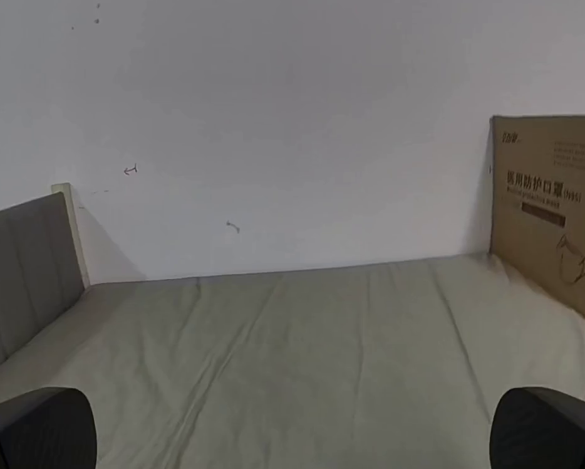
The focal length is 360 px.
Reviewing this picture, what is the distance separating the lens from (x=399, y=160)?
1.110 metres

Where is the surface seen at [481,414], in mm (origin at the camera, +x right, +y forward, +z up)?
(301, 472, -289)

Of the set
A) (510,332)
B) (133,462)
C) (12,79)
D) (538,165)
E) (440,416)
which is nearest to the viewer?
(133,462)

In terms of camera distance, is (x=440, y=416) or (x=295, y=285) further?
(x=295, y=285)

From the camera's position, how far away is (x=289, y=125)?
107.5 centimetres

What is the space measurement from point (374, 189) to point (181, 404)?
2.809 ft

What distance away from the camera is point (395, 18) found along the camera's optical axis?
98.3 centimetres

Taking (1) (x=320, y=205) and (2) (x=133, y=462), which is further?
(1) (x=320, y=205)

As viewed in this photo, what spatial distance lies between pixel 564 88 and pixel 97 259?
1864mm

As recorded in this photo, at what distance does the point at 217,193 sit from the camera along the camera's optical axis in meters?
1.126

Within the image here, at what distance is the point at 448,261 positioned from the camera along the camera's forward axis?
3.682ft

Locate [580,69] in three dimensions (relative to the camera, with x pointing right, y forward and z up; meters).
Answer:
(1.132, 0.995, 0.636)

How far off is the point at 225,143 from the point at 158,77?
316 mm

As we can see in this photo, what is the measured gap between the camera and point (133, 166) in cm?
109.5

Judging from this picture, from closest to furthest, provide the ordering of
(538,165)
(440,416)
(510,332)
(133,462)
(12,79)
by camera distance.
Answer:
(133,462) < (440,416) < (510,332) < (538,165) < (12,79)

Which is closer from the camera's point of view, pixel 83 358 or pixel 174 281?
pixel 83 358

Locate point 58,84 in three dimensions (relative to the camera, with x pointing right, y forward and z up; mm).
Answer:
(-823, 1006, 523)

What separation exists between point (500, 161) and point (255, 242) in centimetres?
88.4

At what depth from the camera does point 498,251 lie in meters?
1.135

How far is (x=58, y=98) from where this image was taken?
3.342 ft

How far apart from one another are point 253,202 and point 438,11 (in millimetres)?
897

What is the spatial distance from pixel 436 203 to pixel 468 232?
17.5 cm

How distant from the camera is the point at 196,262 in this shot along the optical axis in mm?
1184
